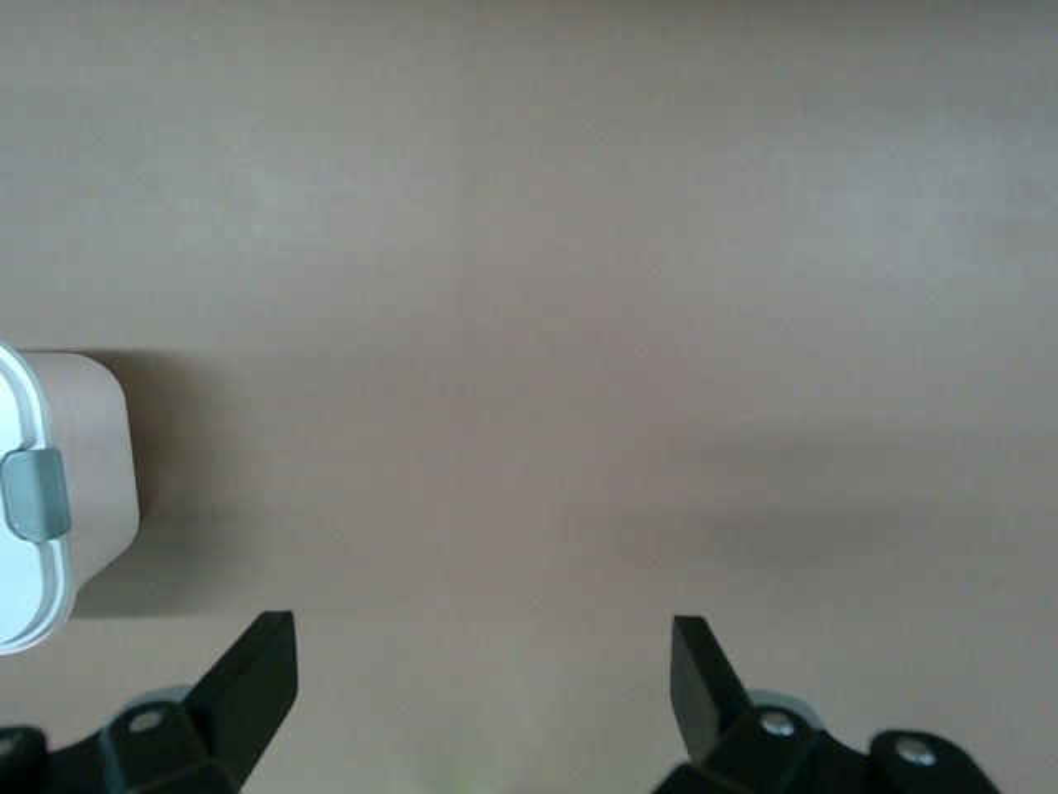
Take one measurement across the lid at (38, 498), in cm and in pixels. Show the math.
Real size ≈ 19.0 cm
Edge pixels: (38, 381), (38, 642)
Size in the image = 642 − 381 = 261 px
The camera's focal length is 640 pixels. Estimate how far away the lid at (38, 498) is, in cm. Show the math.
Distance = focal length × real size ÷ size in the image = 640 × 19.0 ÷ 261 = 46.6 cm
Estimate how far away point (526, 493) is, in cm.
60.8
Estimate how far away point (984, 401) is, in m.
0.598
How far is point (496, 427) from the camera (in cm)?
59.7
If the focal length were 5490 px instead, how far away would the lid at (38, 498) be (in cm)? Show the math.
Distance = focal length × real size ÷ size in the image = 5490 × 19.0 ÷ 261 = 399.7 cm
